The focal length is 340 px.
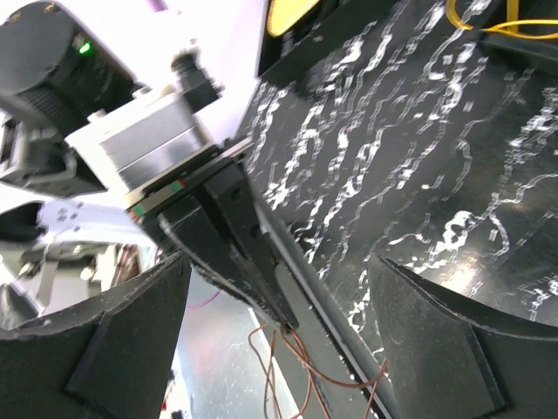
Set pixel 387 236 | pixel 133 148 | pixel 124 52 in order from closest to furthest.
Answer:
pixel 133 148 → pixel 387 236 → pixel 124 52

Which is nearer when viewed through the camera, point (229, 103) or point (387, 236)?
point (387, 236)

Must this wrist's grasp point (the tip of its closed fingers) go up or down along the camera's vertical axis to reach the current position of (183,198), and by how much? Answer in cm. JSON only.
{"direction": "up", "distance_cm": 2.7}

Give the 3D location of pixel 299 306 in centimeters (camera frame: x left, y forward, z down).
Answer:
(-2.6, 52.9, 14.5)

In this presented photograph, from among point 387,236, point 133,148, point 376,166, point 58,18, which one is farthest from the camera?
point 376,166

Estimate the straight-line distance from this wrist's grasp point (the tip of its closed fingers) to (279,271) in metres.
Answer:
0.44

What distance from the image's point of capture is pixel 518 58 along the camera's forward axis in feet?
1.03

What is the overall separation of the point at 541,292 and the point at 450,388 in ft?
0.94

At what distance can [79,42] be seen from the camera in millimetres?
170

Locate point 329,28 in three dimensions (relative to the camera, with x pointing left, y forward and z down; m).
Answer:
(-0.064, 0.467, -0.254)

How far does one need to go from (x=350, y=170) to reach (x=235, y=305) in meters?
0.36

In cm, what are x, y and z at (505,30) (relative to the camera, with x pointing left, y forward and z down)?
(-20.8, 31.5, -17.1)

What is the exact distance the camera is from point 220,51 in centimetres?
73.2

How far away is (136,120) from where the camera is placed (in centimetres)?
12.4

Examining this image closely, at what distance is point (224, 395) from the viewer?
26.01 inches

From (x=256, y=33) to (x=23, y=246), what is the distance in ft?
1.96

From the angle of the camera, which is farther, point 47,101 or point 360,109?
point 360,109

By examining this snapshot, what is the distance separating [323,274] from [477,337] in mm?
443

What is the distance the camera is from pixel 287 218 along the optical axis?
58.8 centimetres

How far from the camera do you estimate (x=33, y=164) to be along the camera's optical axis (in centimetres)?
23.7

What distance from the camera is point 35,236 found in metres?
0.44

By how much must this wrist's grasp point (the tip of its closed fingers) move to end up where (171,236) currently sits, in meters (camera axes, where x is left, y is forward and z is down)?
(0.055, 0.026, -0.008)

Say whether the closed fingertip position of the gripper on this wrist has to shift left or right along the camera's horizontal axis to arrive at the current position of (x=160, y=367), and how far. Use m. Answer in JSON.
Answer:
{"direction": "left", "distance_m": 0.037}

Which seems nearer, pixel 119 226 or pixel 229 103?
pixel 119 226

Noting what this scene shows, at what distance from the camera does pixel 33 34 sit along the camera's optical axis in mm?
167

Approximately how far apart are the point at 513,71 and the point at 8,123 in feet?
1.48
